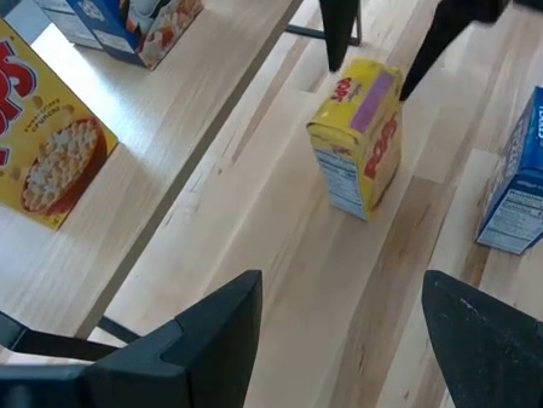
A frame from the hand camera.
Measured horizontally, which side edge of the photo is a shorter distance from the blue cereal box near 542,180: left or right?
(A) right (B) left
(A) right
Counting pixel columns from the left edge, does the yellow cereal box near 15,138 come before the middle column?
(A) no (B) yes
(B) yes
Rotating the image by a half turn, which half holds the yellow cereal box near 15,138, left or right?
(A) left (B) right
(B) right
